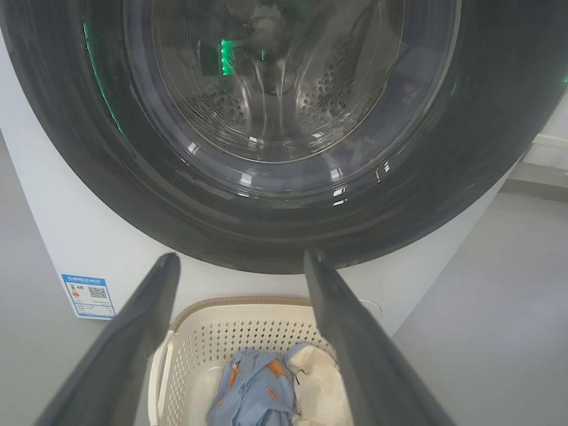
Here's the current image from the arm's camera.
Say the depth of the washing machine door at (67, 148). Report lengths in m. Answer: 0.253 m
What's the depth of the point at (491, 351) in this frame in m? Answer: 0.605 m
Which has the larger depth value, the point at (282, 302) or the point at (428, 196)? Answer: The point at (282, 302)
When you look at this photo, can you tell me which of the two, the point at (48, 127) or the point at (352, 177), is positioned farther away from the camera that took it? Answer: The point at (352, 177)
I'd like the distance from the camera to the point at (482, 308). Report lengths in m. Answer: 0.701 m
